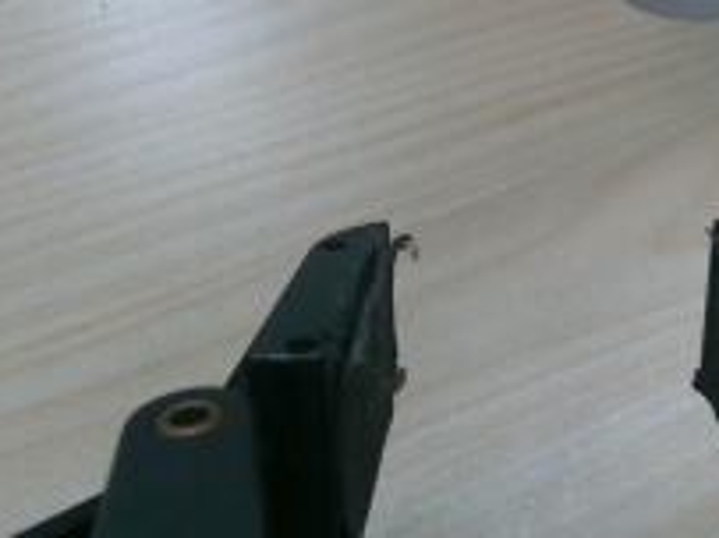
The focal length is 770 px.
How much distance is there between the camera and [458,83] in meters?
0.205

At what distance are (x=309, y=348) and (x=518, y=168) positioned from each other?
121 millimetres

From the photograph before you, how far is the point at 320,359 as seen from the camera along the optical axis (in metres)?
0.074

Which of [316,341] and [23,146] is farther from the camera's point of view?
[23,146]

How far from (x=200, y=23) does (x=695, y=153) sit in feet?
0.469

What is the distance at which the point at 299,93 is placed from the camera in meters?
0.206

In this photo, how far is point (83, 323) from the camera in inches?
6.62

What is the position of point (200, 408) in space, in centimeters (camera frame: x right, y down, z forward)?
(-1.4, 1.3, 7.4)

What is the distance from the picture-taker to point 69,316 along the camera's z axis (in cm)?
17.0

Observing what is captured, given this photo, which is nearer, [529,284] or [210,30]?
[529,284]

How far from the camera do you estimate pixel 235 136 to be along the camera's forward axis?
19.8 centimetres

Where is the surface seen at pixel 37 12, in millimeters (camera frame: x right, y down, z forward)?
(-90, -73, 233)

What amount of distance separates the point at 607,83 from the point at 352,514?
15.9cm

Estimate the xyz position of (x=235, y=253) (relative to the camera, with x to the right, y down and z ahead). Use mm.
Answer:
(-26, -4, 176)

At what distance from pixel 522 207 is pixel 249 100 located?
0.077 m

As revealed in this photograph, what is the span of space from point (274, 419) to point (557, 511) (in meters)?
0.079

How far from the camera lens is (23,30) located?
0.228 metres

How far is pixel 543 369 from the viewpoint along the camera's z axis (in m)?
0.153

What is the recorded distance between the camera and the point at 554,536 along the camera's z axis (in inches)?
5.25

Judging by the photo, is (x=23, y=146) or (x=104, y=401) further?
(x=23, y=146)

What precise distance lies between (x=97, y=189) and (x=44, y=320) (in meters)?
0.036

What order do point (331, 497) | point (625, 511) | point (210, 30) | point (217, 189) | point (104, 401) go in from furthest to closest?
point (210, 30) → point (217, 189) → point (104, 401) → point (625, 511) → point (331, 497)

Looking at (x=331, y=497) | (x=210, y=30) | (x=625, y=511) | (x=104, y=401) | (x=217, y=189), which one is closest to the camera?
(x=331, y=497)
